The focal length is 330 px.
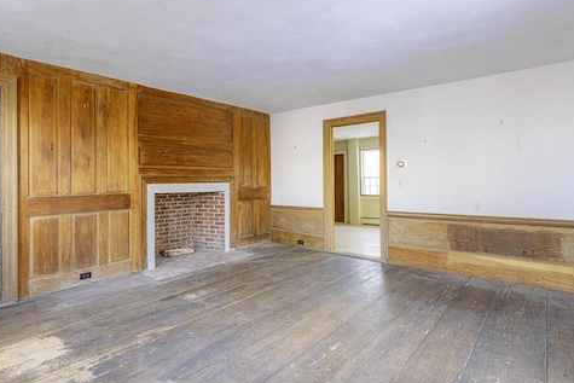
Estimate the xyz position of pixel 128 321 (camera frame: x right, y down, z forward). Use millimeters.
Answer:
(-1371, 1120, 2752)

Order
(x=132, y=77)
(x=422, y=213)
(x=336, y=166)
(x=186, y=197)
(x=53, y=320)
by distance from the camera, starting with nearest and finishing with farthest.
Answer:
(x=53, y=320)
(x=132, y=77)
(x=422, y=213)
(x=186, y=197)
(x=336, y=166)

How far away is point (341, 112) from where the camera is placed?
5.47m

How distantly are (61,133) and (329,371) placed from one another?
3.58 metres

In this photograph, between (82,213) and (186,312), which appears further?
(82,213)

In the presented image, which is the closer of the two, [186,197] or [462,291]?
[462,291]

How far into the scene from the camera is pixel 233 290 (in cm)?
361

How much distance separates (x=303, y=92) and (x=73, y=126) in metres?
3.07

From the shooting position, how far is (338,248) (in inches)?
235

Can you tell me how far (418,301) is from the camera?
344 cm

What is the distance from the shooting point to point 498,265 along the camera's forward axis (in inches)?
168

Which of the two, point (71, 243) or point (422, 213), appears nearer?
point (71, 243)

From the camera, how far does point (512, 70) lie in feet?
13.6

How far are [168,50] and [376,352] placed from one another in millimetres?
3146

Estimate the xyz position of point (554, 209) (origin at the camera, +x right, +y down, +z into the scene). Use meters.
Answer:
(2.95, 0.19, 4.04)

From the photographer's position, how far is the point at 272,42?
3038mm

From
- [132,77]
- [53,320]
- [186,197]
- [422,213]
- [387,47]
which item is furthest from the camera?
[186,197]

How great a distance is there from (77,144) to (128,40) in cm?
151

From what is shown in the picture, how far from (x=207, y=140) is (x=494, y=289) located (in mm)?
4207

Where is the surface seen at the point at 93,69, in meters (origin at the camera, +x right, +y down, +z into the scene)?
(-2.24, -1.41, 3.57)

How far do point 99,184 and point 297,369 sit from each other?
314cm

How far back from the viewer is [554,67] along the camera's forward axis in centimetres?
395

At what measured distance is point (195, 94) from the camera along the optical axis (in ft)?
15.8
